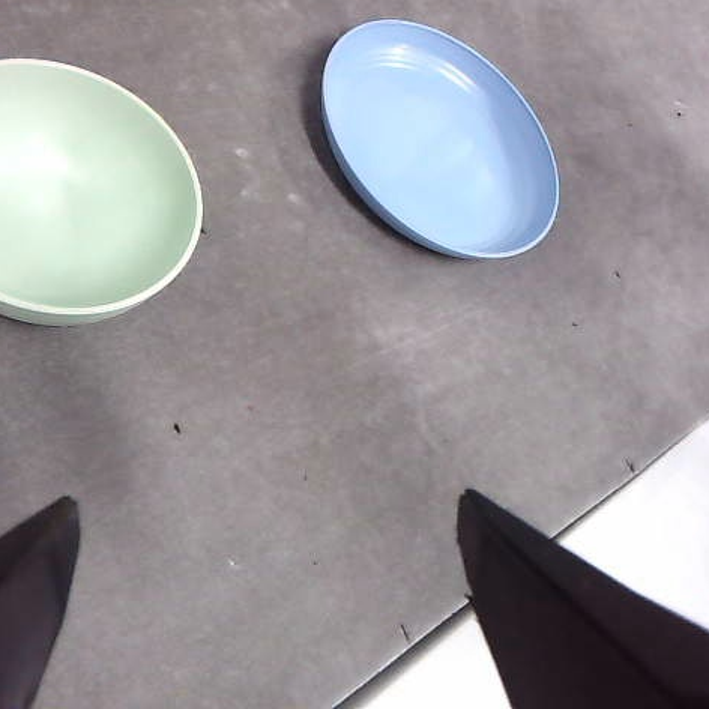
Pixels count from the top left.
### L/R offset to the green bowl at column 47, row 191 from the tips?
left by 11.9 cm

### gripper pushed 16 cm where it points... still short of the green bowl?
yes

